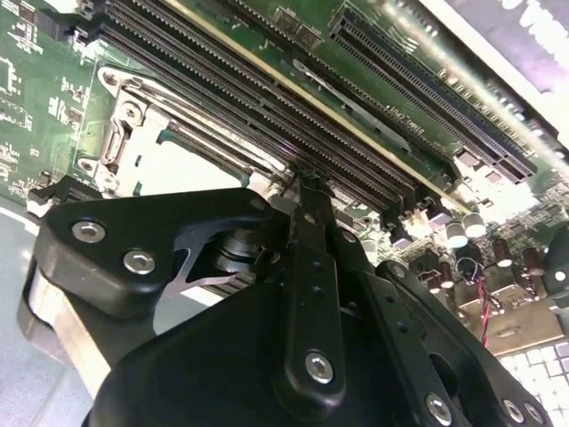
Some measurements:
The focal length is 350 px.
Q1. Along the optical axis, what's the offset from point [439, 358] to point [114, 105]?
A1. Something like 5.3 centimeters.

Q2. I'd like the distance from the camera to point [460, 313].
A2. I'd estimate 18.2 centimeters.

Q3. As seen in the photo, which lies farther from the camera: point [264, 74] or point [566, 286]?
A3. Point [566, 286] is the more distant one.

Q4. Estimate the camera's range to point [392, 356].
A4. I'd say 7.2 centimeters.

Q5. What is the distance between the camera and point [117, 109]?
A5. I'd say 14.1 centimeters.

